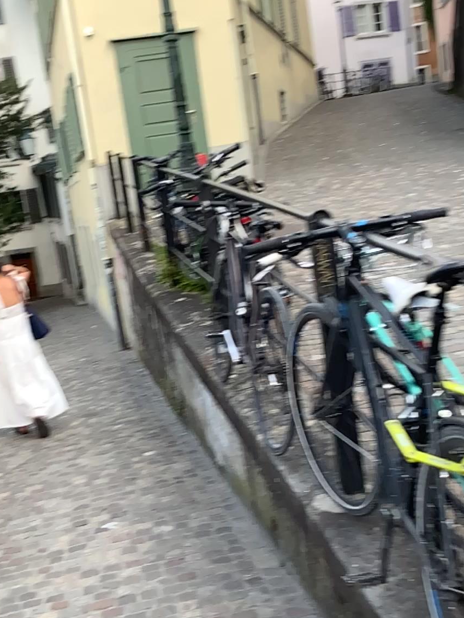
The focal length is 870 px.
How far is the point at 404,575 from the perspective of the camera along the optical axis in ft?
7.89

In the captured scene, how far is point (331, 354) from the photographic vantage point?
2678 mm

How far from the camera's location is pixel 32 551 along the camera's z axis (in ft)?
14.7

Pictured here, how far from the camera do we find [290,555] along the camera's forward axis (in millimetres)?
3844

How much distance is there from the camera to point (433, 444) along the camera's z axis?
2.09 metres

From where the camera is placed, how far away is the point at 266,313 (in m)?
3.43

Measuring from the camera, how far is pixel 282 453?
3.45 m

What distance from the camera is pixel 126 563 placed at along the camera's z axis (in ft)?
13.4

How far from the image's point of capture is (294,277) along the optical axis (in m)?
2.94
